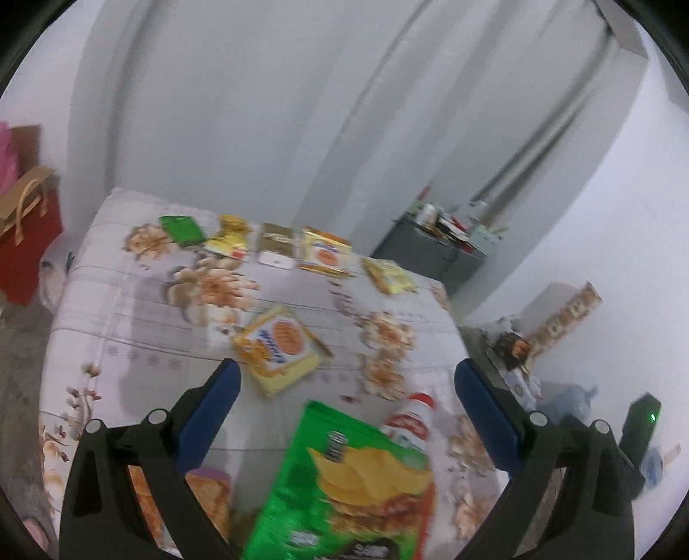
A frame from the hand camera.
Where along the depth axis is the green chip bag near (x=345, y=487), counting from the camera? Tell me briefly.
From the lens, the green chip bag near (x=345, y=487) is about 157 mm away.

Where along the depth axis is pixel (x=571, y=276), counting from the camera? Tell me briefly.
From the lens, pixel (x=571, y=276) is about 1361 mm away.

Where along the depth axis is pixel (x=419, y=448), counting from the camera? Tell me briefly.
From the lens, pixel (x=419, y=448) is about 229 mm away.

